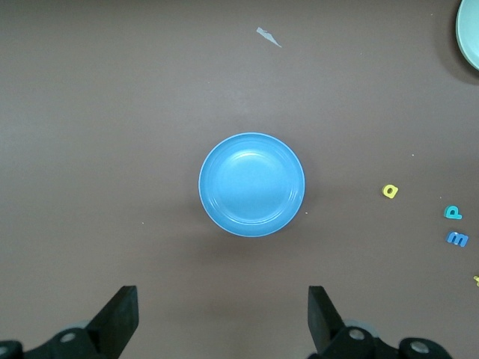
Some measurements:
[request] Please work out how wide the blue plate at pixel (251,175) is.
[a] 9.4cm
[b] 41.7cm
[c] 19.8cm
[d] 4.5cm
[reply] c
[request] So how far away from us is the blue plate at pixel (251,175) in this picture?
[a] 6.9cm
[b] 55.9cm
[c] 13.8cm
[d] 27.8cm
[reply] b
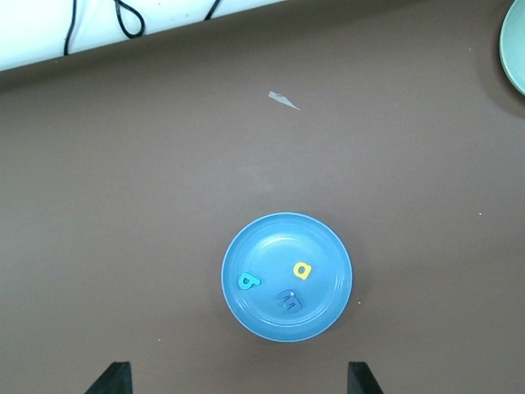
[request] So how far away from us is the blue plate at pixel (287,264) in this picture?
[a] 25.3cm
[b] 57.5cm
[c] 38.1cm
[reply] b
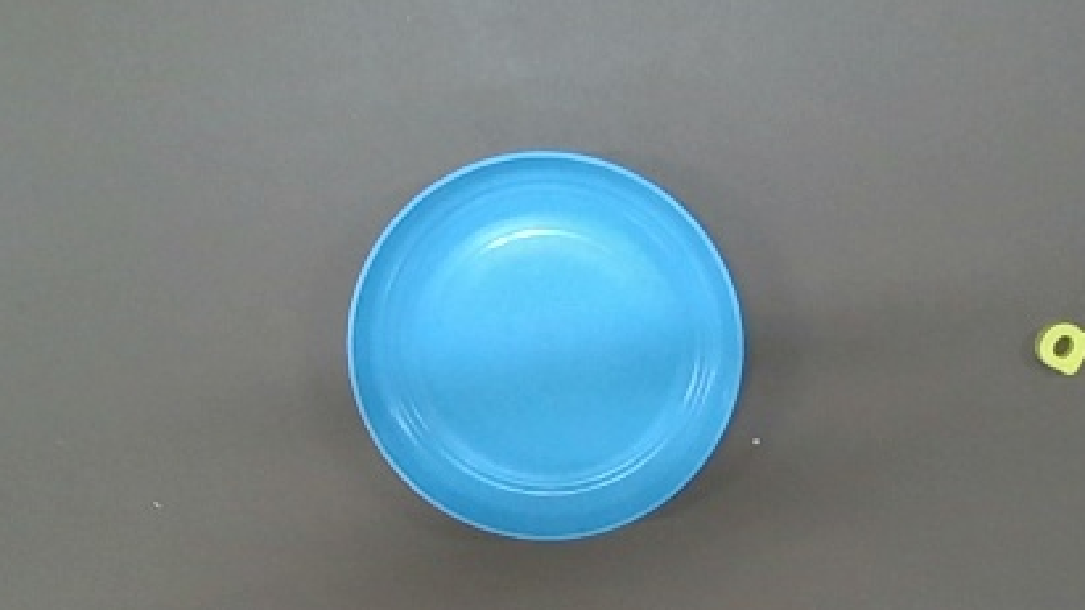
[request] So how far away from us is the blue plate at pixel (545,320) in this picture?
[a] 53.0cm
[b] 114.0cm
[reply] a
